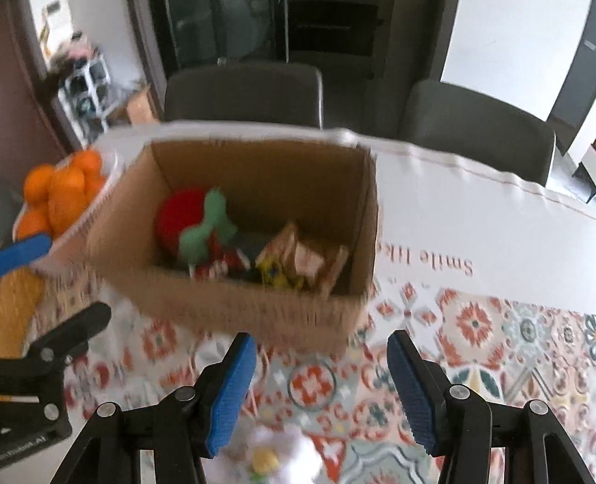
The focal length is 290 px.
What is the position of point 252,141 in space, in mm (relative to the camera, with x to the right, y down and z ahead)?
(-44, -95, 257)

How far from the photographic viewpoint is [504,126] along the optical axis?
1.497 ft

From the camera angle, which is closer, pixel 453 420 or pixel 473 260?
pixel 453 420

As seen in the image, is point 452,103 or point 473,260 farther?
point 452,103

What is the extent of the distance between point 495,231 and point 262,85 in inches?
19.87

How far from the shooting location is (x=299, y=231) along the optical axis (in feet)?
1.15

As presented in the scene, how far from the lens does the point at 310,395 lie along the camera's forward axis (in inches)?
10.30

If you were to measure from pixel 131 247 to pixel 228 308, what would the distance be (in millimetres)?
144

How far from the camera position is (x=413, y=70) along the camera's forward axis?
1.22 metres

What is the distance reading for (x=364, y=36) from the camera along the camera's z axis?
2389mm

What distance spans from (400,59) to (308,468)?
1.62m

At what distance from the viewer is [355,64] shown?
254.1 centimetres

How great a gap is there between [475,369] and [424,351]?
70mm

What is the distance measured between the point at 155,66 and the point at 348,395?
1.84 metres

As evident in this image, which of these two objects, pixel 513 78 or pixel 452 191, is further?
pixel 513 78

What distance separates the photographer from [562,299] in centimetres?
29.5

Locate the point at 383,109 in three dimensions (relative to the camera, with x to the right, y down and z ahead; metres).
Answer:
(0.478, -0.785, 1.488)

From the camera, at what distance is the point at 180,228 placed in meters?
0.28

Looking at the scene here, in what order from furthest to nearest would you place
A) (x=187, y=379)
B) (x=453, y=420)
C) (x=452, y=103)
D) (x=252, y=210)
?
(x=452, y=103) > (x=252, y=210) > (x=187, y=379) > (x=453, y=420)

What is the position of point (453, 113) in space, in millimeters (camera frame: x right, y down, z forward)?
(311, -270, 479)

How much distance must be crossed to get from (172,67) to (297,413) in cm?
183.5

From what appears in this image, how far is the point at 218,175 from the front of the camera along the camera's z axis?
297mm

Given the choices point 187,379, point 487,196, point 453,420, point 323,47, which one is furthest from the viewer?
point 323,47
